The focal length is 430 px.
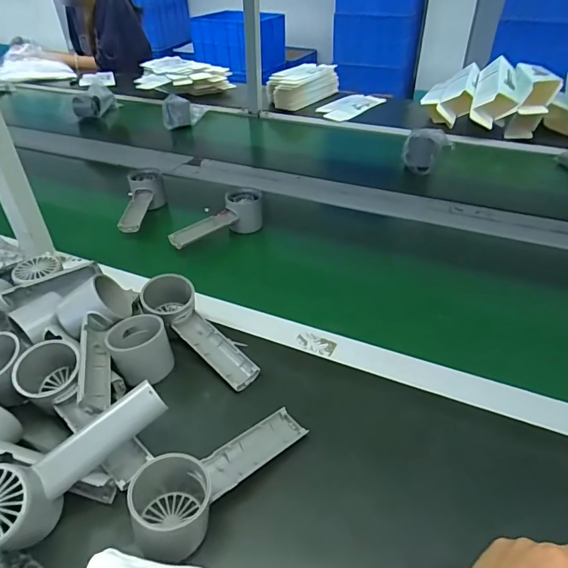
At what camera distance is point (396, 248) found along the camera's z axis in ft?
3.370

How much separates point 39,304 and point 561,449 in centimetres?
52.7

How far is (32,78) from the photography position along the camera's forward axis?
1.592 metres

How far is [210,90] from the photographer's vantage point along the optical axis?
134.7cm

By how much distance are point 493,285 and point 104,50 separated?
1.737 metres

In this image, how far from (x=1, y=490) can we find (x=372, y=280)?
0.932 meters

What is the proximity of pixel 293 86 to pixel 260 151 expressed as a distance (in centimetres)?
21.2

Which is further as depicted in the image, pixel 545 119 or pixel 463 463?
pixel 545 119

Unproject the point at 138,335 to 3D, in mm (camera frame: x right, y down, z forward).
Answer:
(-154, 55, 452)

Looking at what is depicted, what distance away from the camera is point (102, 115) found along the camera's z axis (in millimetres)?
1199

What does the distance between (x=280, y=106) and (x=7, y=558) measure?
1115mm

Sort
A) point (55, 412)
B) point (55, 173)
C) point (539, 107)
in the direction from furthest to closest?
point (539, 107) > point (55, 173) > point (55, 412)

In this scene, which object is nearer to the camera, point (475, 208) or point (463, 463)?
point (463, 463)

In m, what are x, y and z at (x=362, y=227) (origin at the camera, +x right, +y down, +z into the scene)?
(0.196, -0.141, 1.062)

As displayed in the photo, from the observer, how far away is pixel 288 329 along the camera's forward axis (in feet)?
1.653

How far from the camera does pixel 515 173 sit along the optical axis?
1056mm

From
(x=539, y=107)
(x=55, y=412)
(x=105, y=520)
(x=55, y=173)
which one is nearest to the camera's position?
(x=105, y=520)

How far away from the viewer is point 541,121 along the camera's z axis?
102.9cm

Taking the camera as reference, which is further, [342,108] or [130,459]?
[342,108]

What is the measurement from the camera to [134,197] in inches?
28.36

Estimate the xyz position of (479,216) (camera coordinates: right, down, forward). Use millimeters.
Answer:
(333, -116, 726)

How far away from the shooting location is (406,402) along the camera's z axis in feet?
1.402

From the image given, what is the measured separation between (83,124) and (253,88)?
0.482 meters
